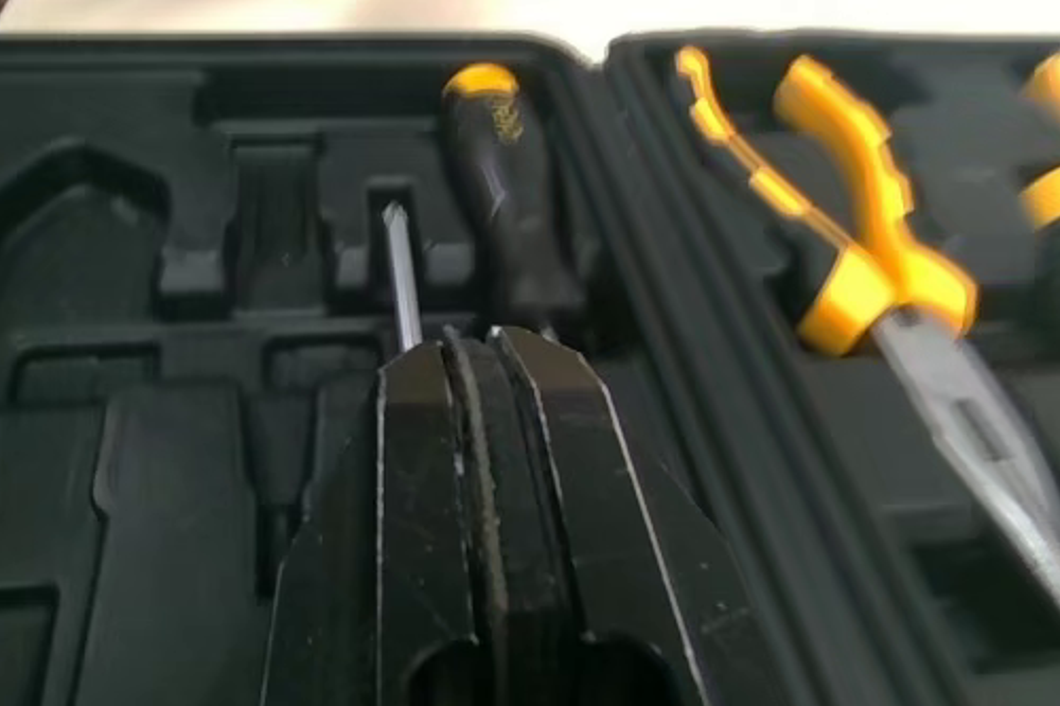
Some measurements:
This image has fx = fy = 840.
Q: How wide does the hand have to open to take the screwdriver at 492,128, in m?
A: 0.021
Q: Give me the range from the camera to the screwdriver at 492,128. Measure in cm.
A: 20.1
